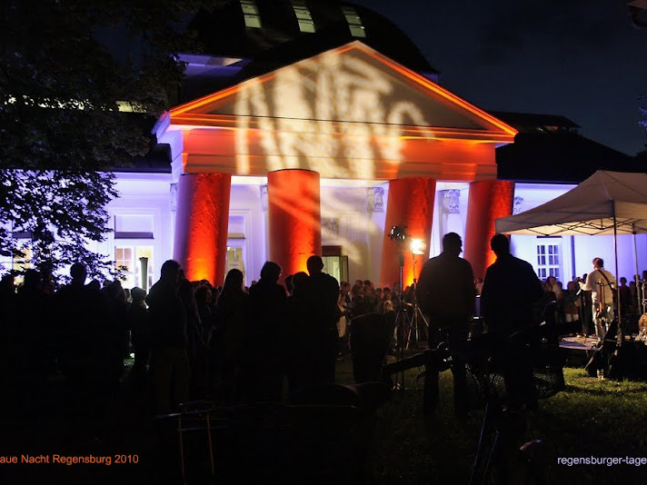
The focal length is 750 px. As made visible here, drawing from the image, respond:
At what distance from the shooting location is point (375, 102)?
23.1 metres

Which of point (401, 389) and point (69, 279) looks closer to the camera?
point (401, 389)

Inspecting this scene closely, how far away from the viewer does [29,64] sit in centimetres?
1178

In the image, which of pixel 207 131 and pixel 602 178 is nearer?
pixel 602 178

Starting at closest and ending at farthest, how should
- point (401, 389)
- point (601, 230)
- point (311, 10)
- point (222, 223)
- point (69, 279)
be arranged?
point (401, 389) → point (69, 279) → point (601, 230) → point (222, 223) → point (311, 10)

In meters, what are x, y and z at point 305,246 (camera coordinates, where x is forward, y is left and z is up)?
(21.07, 0.50, -0.11)

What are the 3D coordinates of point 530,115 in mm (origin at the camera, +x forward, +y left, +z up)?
(36625, -10161, 6232)

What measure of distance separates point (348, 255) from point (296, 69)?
26.3 feet

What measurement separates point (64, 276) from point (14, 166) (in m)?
2.84

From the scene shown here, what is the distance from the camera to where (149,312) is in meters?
8.11

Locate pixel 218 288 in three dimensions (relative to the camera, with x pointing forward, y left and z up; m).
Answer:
(18.62, 2.60, -1.14)

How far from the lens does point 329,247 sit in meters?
27.3

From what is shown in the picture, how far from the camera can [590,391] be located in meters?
10.0

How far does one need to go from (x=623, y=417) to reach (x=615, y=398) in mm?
1383

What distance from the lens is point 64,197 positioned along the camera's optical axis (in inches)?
513

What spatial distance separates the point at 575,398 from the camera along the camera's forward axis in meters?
9.46

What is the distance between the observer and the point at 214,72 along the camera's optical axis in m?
27.5

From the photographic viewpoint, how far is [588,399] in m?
9.36

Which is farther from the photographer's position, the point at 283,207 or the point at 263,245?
the point at 263,245

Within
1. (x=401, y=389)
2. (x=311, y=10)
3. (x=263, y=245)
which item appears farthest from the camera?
(x=311, y=10)

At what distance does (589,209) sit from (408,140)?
417 inches

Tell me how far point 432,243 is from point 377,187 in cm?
296

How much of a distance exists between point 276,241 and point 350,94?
5.26 meters
